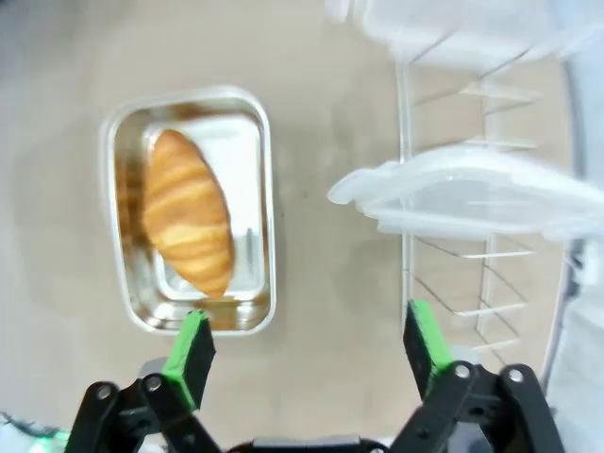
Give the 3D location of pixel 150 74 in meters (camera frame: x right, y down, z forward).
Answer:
(-0.139, -0.146, 0.269)

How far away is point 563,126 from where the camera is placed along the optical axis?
28.7 cm

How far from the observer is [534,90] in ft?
0.916

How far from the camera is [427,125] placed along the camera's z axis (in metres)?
0.288

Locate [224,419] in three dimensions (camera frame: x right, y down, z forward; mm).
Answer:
(-90, 212, 349)

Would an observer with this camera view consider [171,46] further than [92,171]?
No

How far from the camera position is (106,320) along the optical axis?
0.319 metres

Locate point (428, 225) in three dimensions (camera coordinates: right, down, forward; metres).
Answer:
(0.118, -0.009, 0.309)

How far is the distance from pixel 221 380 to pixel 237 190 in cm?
20.1

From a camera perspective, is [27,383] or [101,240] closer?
[101,240]

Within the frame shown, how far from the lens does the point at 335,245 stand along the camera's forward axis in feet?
1.017

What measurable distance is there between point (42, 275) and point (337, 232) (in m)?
0.326

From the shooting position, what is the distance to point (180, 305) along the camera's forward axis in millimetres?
312

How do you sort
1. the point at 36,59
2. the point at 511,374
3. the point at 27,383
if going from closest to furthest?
the point at 511,374 < the point at 36,59 < the point at 27,383

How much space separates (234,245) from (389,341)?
18.1 centimetres

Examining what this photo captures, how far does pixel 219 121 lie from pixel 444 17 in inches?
8.09

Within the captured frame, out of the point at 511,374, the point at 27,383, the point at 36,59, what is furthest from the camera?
the point at 27,383

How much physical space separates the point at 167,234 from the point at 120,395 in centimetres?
18.2

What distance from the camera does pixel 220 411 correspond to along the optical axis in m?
0.346

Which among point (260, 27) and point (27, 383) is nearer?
point (260, 27)

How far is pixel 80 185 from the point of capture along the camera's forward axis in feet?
0.947

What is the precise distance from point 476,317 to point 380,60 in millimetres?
276

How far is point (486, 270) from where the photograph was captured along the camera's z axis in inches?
12.60
